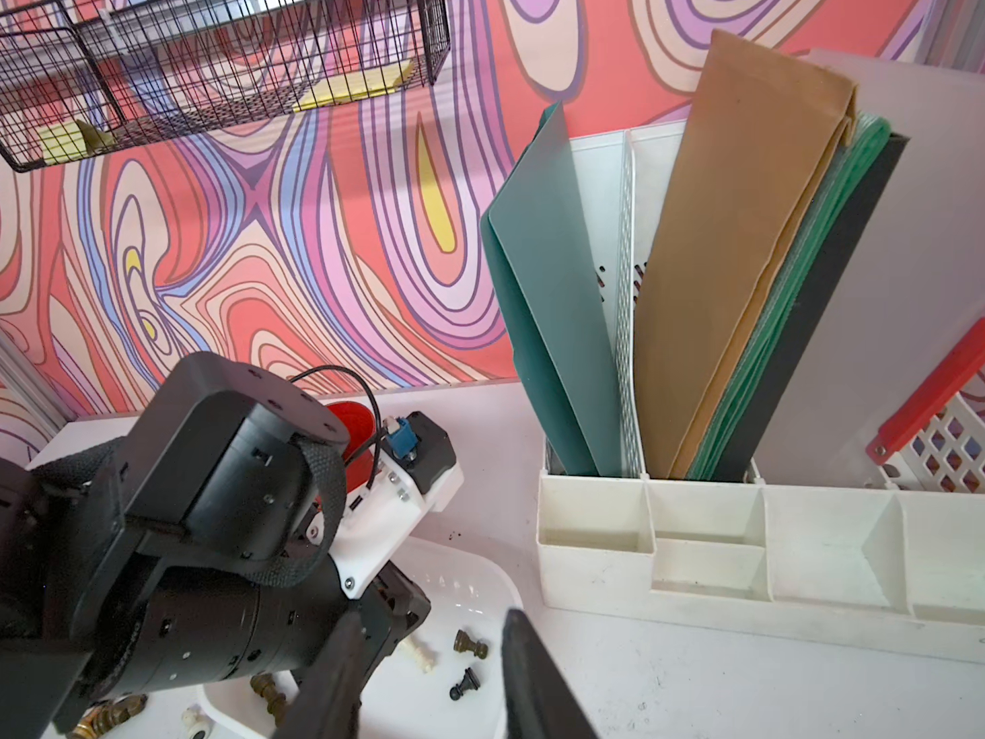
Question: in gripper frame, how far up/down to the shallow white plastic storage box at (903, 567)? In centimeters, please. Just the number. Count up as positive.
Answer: -16.2

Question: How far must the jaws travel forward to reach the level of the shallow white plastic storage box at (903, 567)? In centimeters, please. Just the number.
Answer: 16.5

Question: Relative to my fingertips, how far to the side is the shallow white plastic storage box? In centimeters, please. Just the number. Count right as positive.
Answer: 32.3

